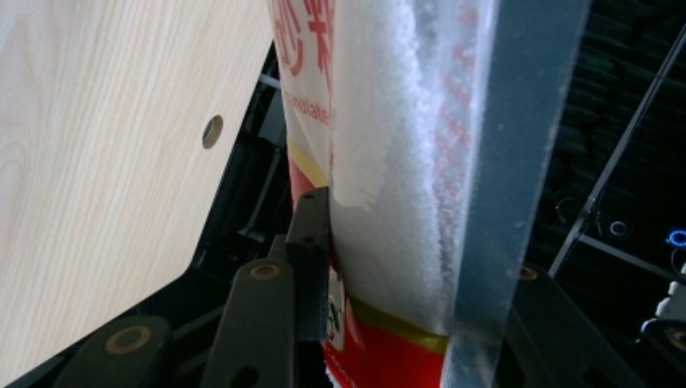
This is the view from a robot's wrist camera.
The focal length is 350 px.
* **point-to-point distance the spot at (541, 283)–the pouch located at (389, 162):** 4.0 centimeters
* **distance to the spot at (63, 206) minus distance to the spot at (520, 354):** 22.5 centimeters
* **the pouch located at (389, 162) or the spot at (635, 80) in front:** the pouch located at (389, 162)
* **the spot at (70, 165) observed depth:** 27.4 centimeters
* **shallower of the spot at (635, 249) and the spot at (128, 167):** the spot at (128, 167)
* **the spot at (541, 283) distance to camera:** 7.0 centimeters
* **dist the spot at (70, 165) to the spot at (635, 80):** 240.5 centimeters
